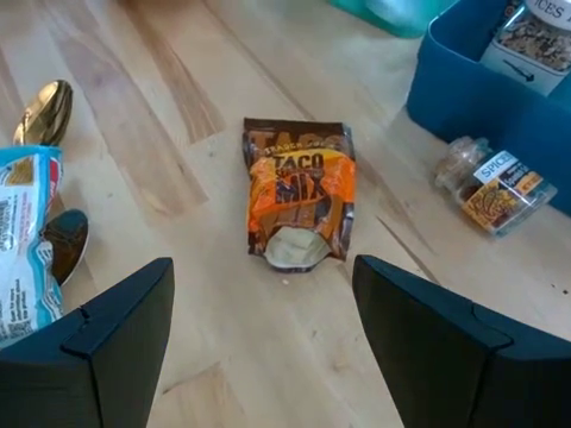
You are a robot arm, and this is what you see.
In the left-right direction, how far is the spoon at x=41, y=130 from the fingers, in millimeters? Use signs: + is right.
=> -147
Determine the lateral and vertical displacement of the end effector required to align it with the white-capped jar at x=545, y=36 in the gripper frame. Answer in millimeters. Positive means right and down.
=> 150, -71
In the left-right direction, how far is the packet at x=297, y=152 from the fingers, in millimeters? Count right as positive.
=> 31
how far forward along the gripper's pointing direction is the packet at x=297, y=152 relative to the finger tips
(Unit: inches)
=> 7
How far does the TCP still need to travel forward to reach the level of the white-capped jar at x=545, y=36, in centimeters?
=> 12
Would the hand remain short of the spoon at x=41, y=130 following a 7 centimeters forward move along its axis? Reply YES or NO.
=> YES
